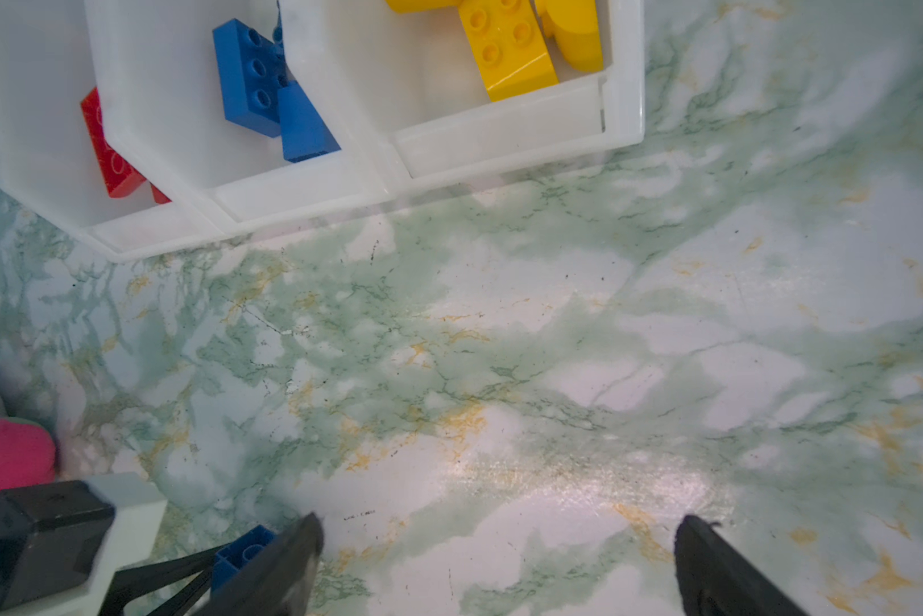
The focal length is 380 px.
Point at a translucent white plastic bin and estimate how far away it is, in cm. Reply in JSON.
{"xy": [63, 185], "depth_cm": 24.8}
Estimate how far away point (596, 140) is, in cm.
15.8
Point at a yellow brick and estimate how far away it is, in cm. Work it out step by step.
Position in the image: (511, 55)
Edges: (472, 51), (538, 28)
Apparent span = √((538 - 472)² + (51 - 28)²) = 70 px
Real span ≈ 3.2 cm
Depth = focal length · real span / apparent span = 380 · 3.2 / 70 = 17.4 cm
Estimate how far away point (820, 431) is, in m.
0.166
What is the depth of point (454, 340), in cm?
22.3
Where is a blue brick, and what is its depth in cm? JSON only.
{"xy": [249, 60], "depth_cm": 21.9}
